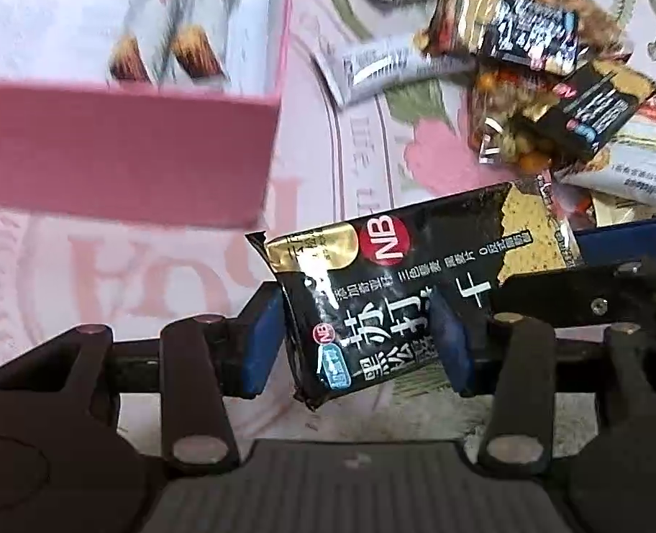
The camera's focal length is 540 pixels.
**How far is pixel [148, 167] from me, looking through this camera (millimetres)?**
Looking through the camera, pixel [148, 167] is about 226 millimetres away.

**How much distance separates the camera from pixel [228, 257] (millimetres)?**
The estimated depth of pixel [228, 257] from the camera is 277 millimetres.

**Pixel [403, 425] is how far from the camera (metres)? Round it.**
In camera coordinates, pixel [403, 425] has a depth of 0.26 metres.

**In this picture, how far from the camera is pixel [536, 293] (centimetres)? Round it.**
From the viewpoint of this photo, pixel [536, 293] is 15 centimetres away.

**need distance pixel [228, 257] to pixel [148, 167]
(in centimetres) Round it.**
Taking depth into account, pixel [228, 257] and pixel [148, 167] are 7 centimetres apart.

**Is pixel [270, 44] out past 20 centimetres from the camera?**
Yes.

